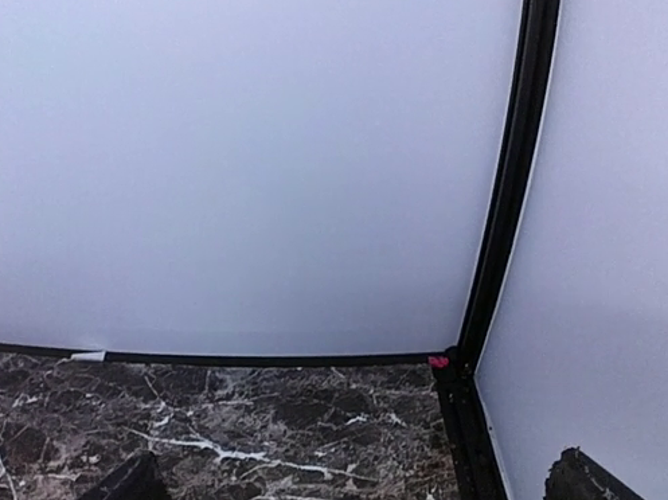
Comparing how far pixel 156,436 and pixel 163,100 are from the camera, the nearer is pixel 163,100.
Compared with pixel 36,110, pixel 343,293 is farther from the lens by 6 in.
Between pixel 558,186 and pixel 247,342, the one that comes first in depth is pixel 558,186.
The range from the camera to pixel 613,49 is 12 in.
